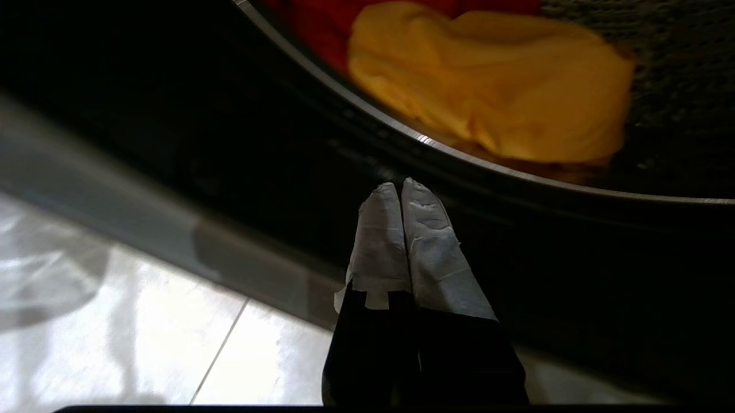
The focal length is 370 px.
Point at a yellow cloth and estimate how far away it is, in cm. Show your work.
Location: (511, 81)
Opposite edges: (349, 62), (629, 102)
Apparent size = sqrt((629 - 349)**2 + (102 - 62)**2) = 283 px
True size ~ 15.9 cm
Depth = focal length * true size / apparent size = 370 * 15.9 / 283 = 20.8 cm
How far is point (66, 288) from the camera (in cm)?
46.2
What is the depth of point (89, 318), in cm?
46.4
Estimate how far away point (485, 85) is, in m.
0.213
